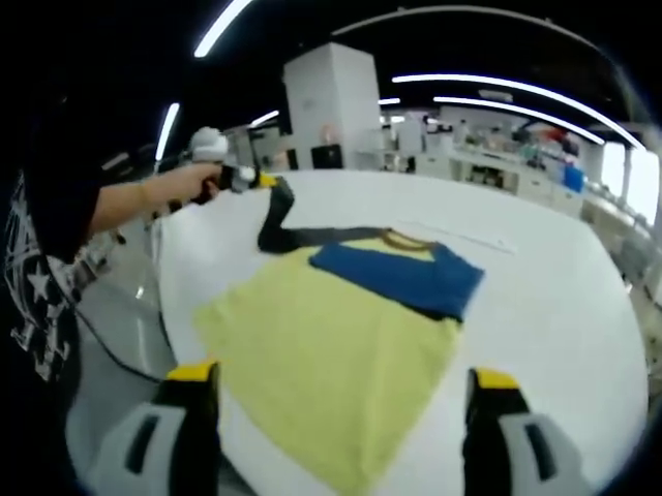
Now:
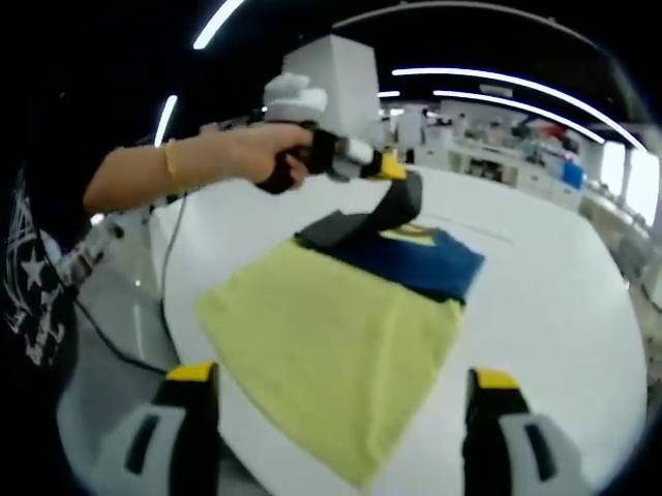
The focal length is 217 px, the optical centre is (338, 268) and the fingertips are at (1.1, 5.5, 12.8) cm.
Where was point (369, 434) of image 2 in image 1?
[363, 450]
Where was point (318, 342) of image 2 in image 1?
[313, 359]
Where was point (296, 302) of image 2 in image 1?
[293, 318]
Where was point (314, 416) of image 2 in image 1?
[309, 432]
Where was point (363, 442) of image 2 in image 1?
[357, 457]
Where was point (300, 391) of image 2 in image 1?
[295, 407]
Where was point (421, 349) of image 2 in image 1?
[416, 368]
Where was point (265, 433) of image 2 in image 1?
[261, 446]
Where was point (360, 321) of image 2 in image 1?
[355, 339]
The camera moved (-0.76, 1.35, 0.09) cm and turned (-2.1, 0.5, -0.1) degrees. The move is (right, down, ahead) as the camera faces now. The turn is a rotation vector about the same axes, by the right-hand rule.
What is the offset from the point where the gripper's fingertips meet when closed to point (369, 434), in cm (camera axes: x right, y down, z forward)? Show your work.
Same point in image 1: (363, 450)
Lens distortion: too large to triangulate
Depth ≈ 15.2 cm
Right of the camera ≈ 2.8 cm
Down from the camera ≈ 15.0 cm
From the fingertips = (right, down, depth) - fingertips = (2.8, 15.0, 15.2) - (1.1, 5.5, 12.8) = (1.7, 9.5, 2.4) cm
Would closing now pinch that exact spot? no
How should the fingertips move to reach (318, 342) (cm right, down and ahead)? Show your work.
Same point in image 1: (313, 359)
Lens distortion: small
With the camera's turn undone = (313, 359) rotated by (2.1, -0.5, 0.1) degrees = (311, 350)
Shift in y = 350 - 342 = 8 px, too small to triangulate
Depth ≈ 24.8 cm
Right of the camera ≈ -2.4 cm
Down from the camera ≈ 8.9 cm
From the fingertips = (right, down, depth) - fingertips = (-2.4, 8.9, 24.8) - (1.1, 5.5, 12.8) = (-3.5, 3.4, 12.0) cm
Would closing now pinch that exact spot? no
